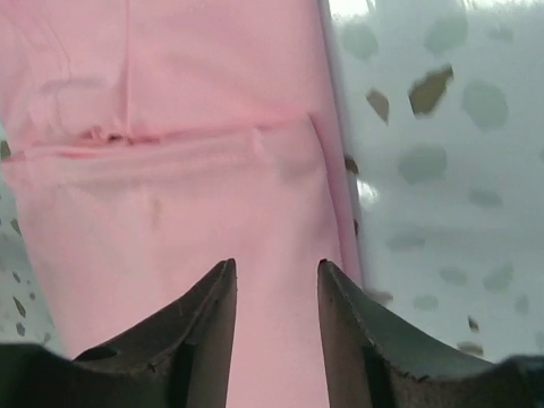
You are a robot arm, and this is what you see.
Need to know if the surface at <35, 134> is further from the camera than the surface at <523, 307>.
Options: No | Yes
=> Yes
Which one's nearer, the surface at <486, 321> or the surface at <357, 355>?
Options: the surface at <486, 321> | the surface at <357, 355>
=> the surface at <357, 355>
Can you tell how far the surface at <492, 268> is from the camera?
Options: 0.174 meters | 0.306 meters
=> 0.174 meters
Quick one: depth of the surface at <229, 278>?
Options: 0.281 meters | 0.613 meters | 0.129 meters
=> 0.129 meters
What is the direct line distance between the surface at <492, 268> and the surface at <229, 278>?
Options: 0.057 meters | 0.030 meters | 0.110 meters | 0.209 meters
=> 0.110 meters
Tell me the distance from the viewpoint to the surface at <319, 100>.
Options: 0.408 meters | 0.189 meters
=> 0.189 meters
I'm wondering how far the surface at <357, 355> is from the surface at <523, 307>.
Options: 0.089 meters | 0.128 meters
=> 0.128 meters
